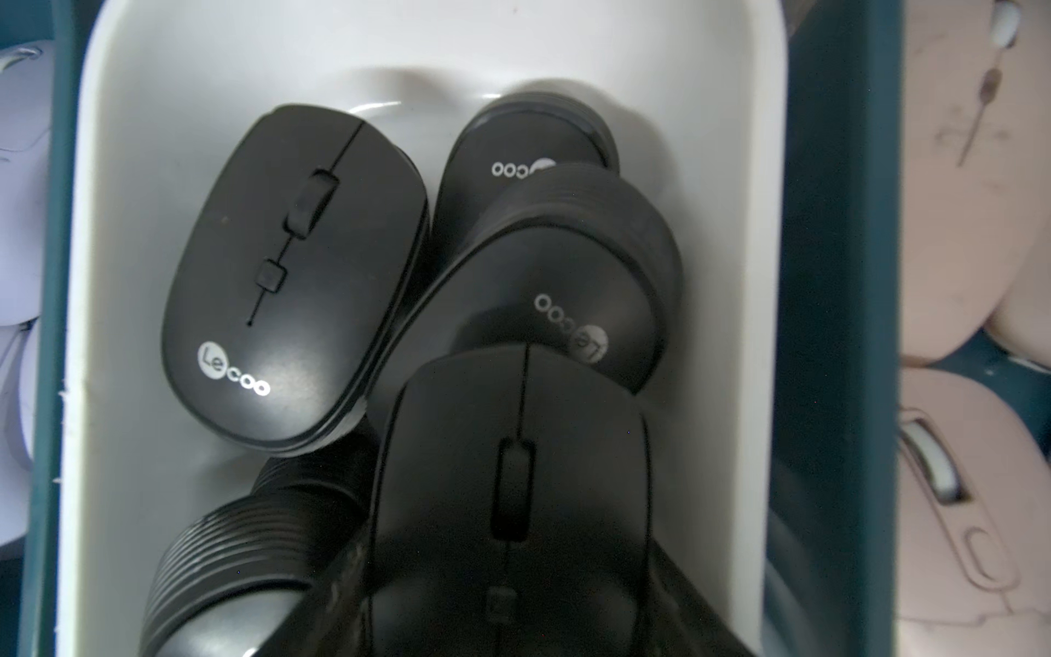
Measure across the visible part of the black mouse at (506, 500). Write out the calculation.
Actual span ≈ 5.2 cm
Opposite edges: (374, 500), (650, 500)
Span in the image = 650 - 374 = 276 px
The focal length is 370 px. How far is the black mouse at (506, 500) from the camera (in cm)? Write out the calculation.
Distance = focal length * actual span / span in the image = 370 * 5.2 / 276 = 7.0 cm
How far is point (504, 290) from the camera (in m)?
0.080
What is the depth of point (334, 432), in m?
0.100
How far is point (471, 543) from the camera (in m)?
0.066
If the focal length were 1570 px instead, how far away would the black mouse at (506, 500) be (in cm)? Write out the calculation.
Distance = focal length * actual span / span in the image = 1570 * 5.2 / 276 = 29.6 cm
